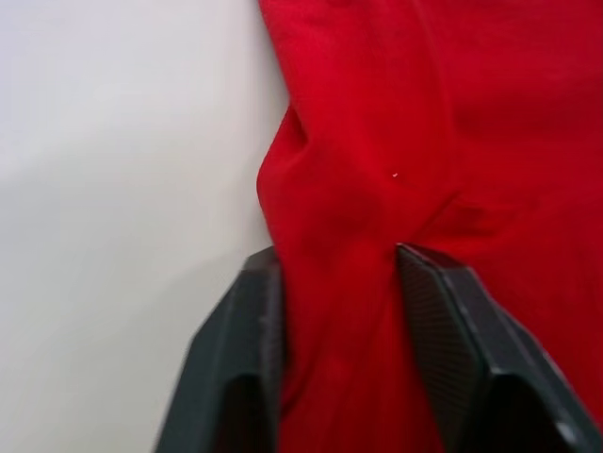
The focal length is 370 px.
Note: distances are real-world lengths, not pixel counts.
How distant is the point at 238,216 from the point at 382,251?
0.039 m

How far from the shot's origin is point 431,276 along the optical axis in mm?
72

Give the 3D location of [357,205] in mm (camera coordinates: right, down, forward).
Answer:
(13, -5, 90)

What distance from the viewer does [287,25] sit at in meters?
0.112

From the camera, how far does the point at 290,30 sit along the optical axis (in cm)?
11.1

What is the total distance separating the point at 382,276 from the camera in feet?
0.291

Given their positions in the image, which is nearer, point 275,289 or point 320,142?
point 275,289

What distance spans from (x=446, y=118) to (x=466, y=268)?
0.052 m

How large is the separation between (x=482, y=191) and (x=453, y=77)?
3.7 centimetres

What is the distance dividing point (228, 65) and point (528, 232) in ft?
0.344

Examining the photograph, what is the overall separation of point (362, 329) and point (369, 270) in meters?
0.014

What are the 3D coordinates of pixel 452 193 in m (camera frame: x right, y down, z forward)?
(0.040, -0.008, 0.099)

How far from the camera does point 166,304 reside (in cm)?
9.4

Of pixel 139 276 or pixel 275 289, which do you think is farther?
pixel 139 276

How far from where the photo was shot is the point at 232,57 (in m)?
0.126

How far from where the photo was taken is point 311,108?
99 millimetres

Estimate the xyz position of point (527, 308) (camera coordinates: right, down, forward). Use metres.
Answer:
(0.057, 0.021, 0.092)

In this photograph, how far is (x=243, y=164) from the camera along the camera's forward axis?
0.108 metres

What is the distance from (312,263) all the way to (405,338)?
1.11 inches

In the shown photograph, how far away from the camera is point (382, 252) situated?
9.1cm
